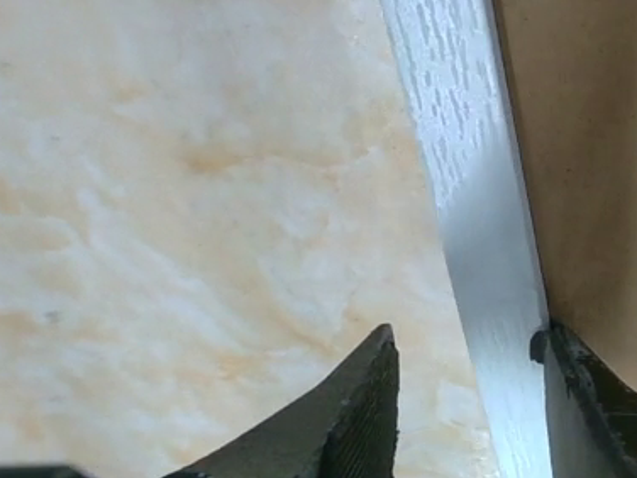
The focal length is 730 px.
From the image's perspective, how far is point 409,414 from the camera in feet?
0.686

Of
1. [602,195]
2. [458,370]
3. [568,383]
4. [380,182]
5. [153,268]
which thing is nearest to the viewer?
[568,383]

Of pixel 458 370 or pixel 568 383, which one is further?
pixel 458 370

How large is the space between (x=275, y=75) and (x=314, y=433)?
0.312 ft

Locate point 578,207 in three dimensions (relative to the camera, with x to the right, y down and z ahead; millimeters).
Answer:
(53, -6, 143)

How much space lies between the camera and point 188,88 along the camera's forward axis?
179 millimetres

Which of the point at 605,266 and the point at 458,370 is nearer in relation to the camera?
the point at 605,266

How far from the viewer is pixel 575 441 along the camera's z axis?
0.101 meters

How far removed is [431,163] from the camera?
14.8 cm

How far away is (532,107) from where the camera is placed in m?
0.137

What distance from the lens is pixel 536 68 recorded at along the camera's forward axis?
0.436ft

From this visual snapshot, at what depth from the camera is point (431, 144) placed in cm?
14.6

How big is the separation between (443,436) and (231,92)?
110 mm

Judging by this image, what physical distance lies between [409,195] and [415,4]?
4.6 cm

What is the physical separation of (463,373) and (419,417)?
0.025 metres

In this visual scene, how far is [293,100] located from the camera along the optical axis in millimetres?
167

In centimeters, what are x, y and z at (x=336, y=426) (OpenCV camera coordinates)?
(0.3, 2.4, 9.4)

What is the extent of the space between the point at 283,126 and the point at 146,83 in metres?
0.036

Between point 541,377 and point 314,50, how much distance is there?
0.291 feet

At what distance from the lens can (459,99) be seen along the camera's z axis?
0.139m

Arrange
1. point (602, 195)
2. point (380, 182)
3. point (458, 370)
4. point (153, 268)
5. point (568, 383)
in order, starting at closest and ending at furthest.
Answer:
point (568, 383), point (602, 195), point (380, 182), point (458, 370), point (153, 268)

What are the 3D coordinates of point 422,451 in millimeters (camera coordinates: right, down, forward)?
(31, 63, 216)

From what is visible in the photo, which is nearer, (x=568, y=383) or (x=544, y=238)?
(x=568, y=383)
